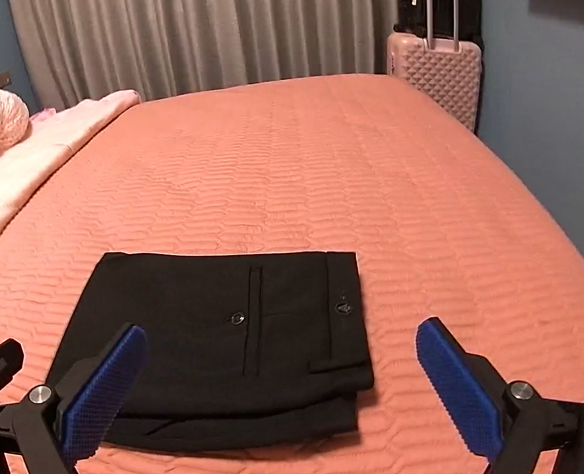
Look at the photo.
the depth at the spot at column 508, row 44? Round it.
102cm

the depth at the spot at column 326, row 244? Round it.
47cm

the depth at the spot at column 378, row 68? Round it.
157cm

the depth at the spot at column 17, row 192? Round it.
64cm

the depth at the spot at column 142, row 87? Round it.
163cm

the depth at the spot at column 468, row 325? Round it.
34cm

